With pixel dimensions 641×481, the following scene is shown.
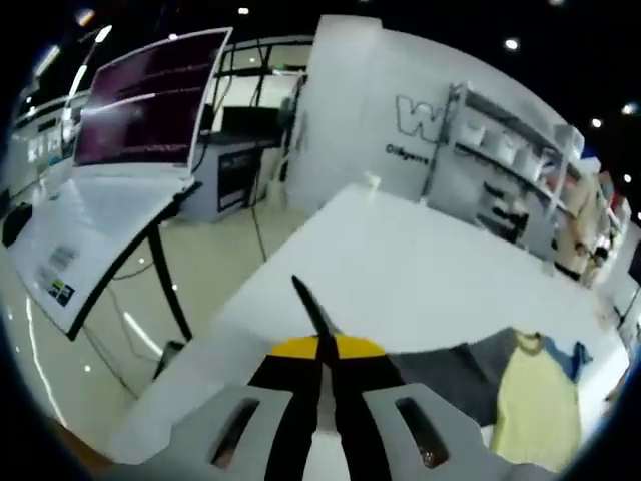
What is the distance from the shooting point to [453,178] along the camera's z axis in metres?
1.698

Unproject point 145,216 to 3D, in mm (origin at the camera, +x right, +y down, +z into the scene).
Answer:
(-193, -26, 167)

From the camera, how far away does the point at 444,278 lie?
1.383 ft

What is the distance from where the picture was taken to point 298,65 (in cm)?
248.8

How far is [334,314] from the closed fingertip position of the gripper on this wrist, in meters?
0.176

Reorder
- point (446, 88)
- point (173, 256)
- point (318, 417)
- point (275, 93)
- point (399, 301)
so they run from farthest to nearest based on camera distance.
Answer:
point (275, 93) → point (446, 88) → point (173, 256) → point (399, 301) → point (318, 417)

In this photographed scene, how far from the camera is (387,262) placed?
0.439 m

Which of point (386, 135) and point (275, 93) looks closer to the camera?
point (386, 135)

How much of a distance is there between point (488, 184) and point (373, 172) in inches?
61.76

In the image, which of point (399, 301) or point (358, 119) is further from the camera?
point (358, 119)

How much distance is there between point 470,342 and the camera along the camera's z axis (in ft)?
0.867

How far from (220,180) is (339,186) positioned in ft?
4.717

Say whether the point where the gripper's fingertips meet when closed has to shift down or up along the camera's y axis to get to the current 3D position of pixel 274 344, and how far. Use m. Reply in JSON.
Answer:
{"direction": "down", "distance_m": 0.073}

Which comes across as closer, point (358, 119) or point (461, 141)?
point (461, 141)

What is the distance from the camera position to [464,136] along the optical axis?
1.551 meters

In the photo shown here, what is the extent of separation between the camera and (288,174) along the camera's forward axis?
2.641 meters

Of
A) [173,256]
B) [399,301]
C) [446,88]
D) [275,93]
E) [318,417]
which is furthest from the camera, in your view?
[275,93]

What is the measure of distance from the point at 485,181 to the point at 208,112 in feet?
11.564

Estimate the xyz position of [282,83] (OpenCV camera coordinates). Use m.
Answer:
(-0.683, -2.524, 2.683)

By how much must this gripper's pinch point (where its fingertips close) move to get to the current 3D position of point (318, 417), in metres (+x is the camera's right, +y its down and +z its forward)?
(-0.004, 0.124, 0.033)

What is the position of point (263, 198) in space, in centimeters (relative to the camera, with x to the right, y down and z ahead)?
(-77.6, -53.3, 257.4)

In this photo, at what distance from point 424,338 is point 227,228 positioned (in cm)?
202.4

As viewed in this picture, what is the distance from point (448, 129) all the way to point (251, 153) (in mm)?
2233

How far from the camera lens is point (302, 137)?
234.0cm

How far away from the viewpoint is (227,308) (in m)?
0.258

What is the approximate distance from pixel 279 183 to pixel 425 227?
2.193m

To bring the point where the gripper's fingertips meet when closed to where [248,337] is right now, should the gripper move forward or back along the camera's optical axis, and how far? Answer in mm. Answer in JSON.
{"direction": "forward", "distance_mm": 105}
